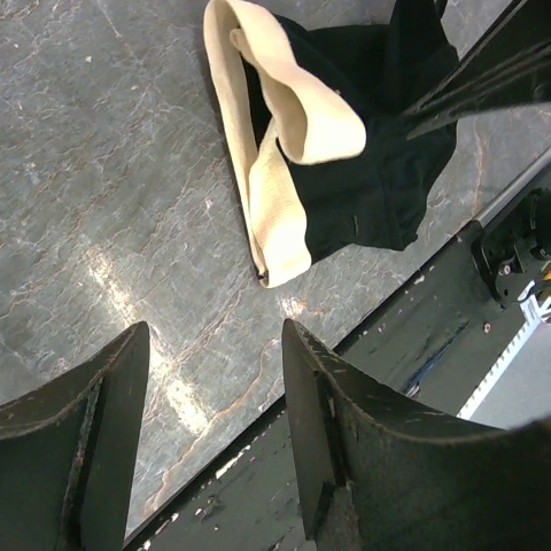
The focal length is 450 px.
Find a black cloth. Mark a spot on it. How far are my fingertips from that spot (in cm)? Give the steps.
Where the fingertips would meet: pixel (214, 333), depth: about 14.9 cm
Black cloth: pixel (365, 200), depth: about 30.9 cm
Forward = object depth - fingertip depth = 30.9 - 14.9 = 16.0 cm
Right of the fingertips: about 10.2 cm
Down from the fingertips: about -7.2 cm
Distance = sqrt(forward^2 + right^2 + down^2) = sqrt(16.0^2 + 10.2^2 + (-7.2)^2) = 20.3 cm
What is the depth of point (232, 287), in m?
0.263
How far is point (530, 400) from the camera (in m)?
0.414
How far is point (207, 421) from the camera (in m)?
0.251
